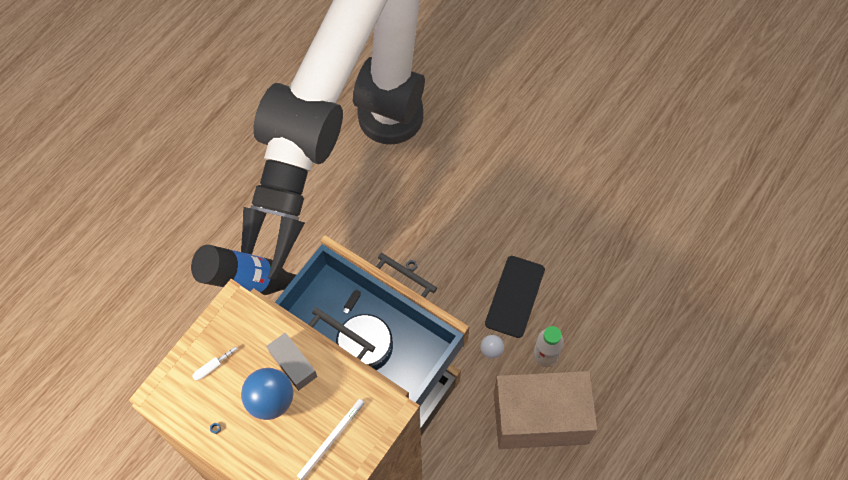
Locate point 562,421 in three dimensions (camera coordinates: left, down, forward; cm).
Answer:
(-23.1, 30.3, 162.1)

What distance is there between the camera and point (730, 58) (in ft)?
6.758

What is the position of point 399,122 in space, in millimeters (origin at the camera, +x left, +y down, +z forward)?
(49, -236, 1954)

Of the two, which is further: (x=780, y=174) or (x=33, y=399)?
(x=780, y=174)

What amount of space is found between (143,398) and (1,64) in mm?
1109

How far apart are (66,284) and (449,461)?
2.615ft

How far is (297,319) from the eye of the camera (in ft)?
4.431

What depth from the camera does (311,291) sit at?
60.28 inches

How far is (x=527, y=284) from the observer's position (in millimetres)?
1828

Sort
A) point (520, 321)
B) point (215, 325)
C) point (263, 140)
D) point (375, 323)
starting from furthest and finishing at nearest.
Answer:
point (520, 321), point (263, 140), point (375, 323), point (215, 325)

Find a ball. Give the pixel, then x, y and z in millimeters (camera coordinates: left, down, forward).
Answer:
(267, 393), at (196, 192, 1217)

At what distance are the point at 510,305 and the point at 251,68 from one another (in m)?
0.757

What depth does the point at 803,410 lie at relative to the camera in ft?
5.667

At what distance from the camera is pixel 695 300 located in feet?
5.972

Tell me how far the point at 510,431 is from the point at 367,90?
70.6 centimetres

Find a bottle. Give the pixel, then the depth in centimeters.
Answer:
[548,347], 168.9 centimeters

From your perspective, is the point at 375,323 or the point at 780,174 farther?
the point at 780,174

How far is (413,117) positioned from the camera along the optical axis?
1.959 m

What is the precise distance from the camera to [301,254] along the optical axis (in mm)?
1867
